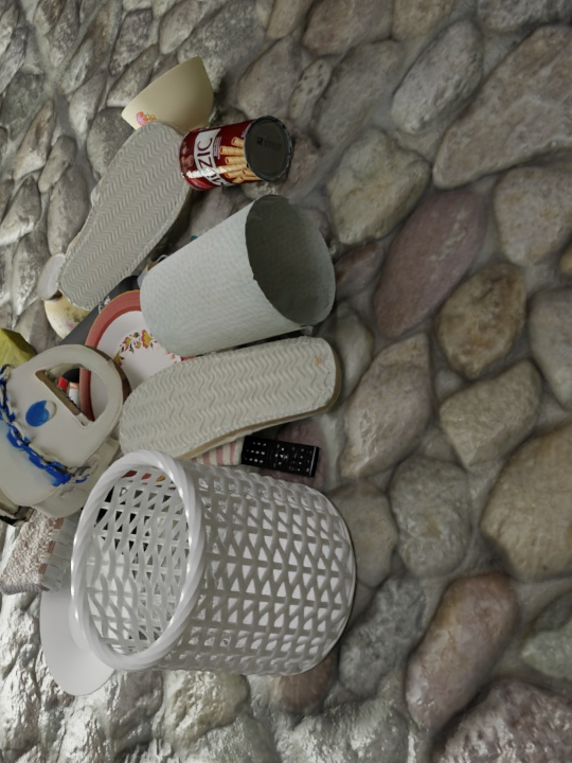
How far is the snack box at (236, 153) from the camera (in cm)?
109.0
